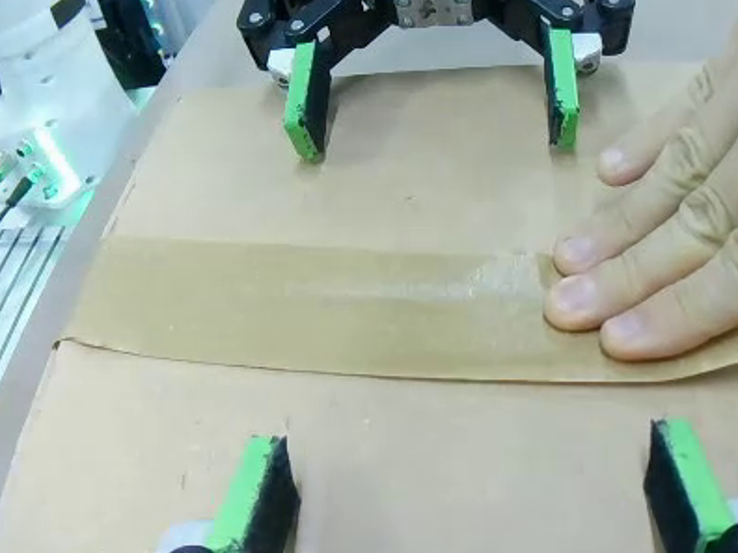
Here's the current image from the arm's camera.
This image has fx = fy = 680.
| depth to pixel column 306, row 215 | 21.5 centimetres |
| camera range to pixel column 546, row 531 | 13.3 centimetres |
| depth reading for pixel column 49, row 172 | 63.1 centimetres |
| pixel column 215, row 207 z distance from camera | 23.4 centimetres |
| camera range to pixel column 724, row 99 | 15.7 centimetres |
